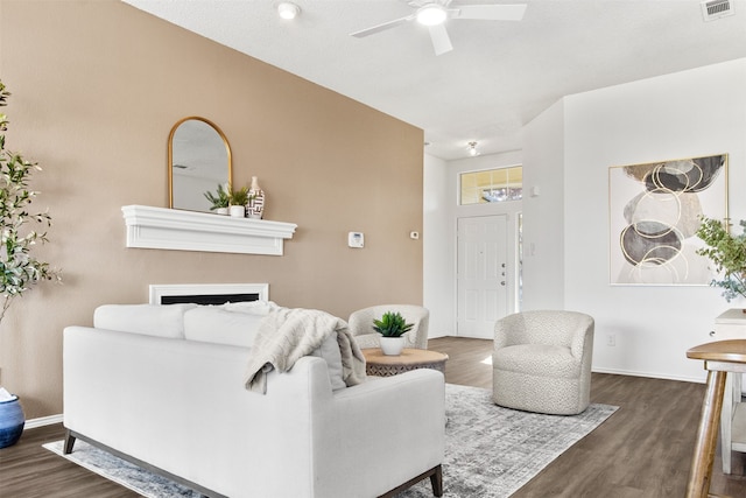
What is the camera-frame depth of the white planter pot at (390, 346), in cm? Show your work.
Edge pixels: (380, 346), (404, 346)
Physical size across the line of sight ~ 15.8 cm
Size in pixels = 404 - 380 = 24 px
Focal length ~ 510 px
Depth = focal length * physical size / size in pixels = 510 * 15.8 / 24 = 335.8 cm
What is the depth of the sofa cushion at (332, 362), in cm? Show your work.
Edge pixels: (327, 336), (339, 389)
Physical size across the line of sight ~ 20.1 cm
Size in pixels = sqrt((339 - 327)**2 + (389 - 336)**2) = 54 px
Depth = focal length * physical size / size in pixels = 510 * 20.1 / 54 = 189.8 cm
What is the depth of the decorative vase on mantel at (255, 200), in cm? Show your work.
Edge pixels: (257, 177), (251, 218)
Physical size across the line of sight ~ 36.3 cm
Size in pixels = sqrt((257 - 251)**2 + (218 - 177)**2) = 41 px
Depth = focal length * physical size / size in pixels = 510 * 36.3 / 41 = 451.5 cm
